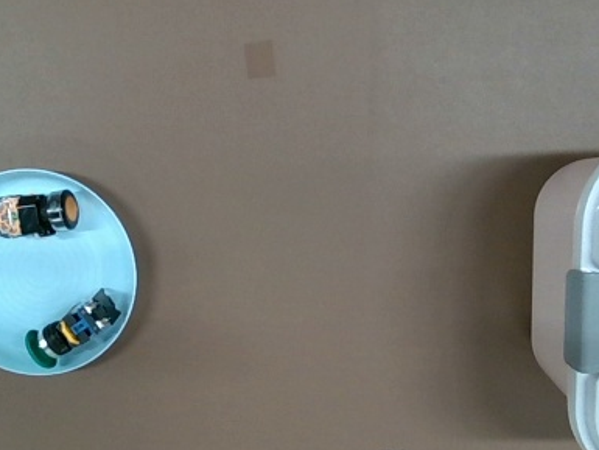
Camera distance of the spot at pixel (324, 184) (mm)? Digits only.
525
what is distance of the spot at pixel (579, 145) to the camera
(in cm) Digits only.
52.9
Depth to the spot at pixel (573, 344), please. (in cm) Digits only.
39.3
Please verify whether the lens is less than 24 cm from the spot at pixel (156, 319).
No
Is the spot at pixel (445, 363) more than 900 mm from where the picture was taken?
No
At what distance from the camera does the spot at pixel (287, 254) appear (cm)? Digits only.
53.1
